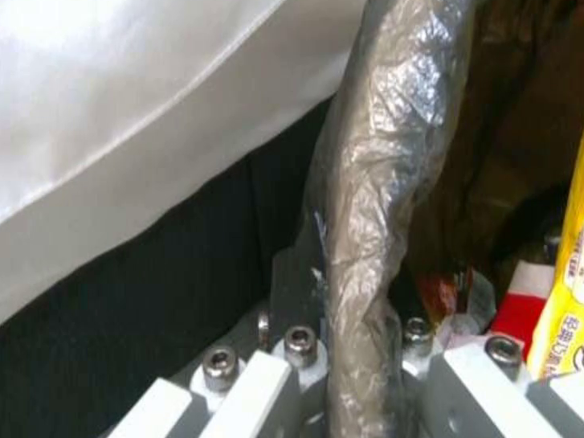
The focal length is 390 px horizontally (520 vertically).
For the surface at 49,7 and the surface at 531,437, whose distance to the camera is larger? the surface at 49,7
For the surface at 281,384 and the surface at 83,111, whose distance to the camera is larger? the surface at 83,111
depth of the surface at 305,390
Answer in mm. 87 millimetres
how far is the surface at 305,390 from the surface at 73,42 in real life
Answer in mm. 84 millimetres
Camera-to-surface at 73,42 range in mm? 95 millimetres
How far from the camera would you say the surface at 95,45 is in mm? 98 millimetres
